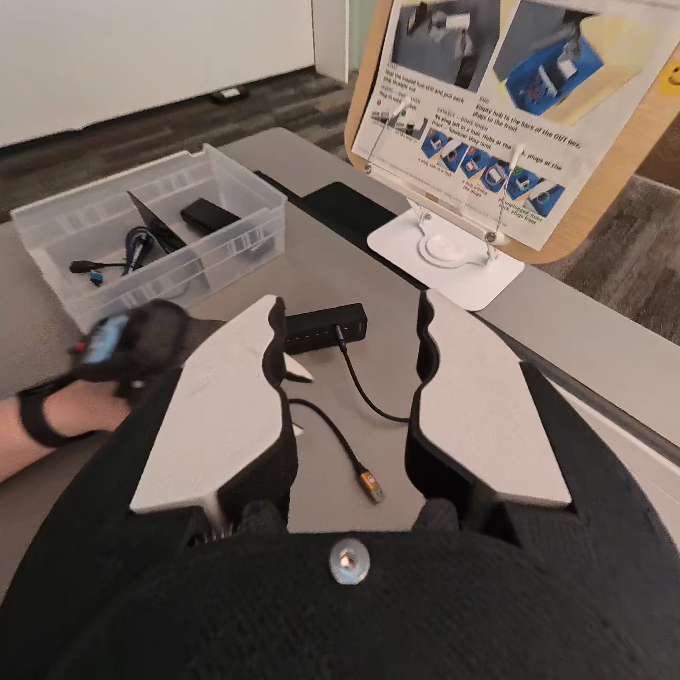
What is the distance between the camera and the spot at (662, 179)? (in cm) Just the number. 196.4
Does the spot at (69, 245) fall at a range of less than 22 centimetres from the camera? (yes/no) No.
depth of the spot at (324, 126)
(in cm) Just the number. 243.7
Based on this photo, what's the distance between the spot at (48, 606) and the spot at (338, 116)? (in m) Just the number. 3.051
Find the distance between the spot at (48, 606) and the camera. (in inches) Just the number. 2.1
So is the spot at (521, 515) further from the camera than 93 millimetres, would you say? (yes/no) No.
